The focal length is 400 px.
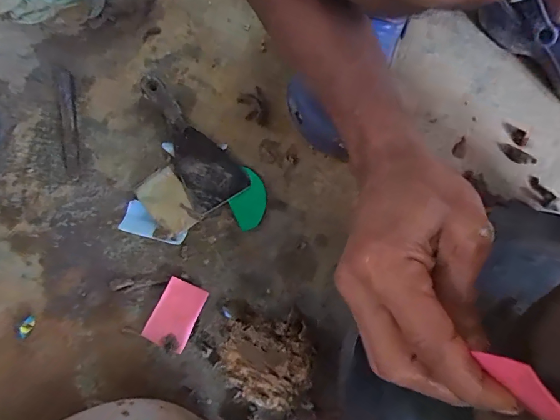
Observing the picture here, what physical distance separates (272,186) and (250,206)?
3.8 cm

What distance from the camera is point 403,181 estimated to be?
230 millimetres

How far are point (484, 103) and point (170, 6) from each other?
0.437 meters

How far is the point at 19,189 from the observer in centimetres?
46.4

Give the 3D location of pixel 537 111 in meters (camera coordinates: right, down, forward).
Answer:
(0.330, -0.127, 0.533)

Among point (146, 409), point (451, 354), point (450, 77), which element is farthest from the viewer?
point (450, 77)

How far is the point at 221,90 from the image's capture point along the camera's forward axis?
0.509 meters

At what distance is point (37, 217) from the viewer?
0.455 m

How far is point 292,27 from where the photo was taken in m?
0.325

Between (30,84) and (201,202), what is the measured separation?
0.273m

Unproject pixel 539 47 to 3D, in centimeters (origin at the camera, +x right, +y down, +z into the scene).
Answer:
(32.1, -20.2, 51.5)

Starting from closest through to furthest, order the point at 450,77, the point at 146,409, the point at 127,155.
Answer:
the point at 146,409
the point at 127,155
the point at 450,77

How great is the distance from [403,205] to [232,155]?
11.87 inches

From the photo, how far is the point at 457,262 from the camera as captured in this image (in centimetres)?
20.9

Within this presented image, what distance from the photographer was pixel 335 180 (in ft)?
1.616

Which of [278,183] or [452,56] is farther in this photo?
[452,56]

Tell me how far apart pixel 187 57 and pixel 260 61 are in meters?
0.095

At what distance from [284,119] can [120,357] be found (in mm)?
333

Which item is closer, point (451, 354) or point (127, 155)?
point (451, 354)

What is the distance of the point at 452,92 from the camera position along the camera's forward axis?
1.769 ft

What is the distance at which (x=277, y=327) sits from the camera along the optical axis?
0.421 metres

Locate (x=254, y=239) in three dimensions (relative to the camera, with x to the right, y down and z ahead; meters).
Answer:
(-0.031, 0.034, 0.462)

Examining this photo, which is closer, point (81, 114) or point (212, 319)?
point (212, 319)
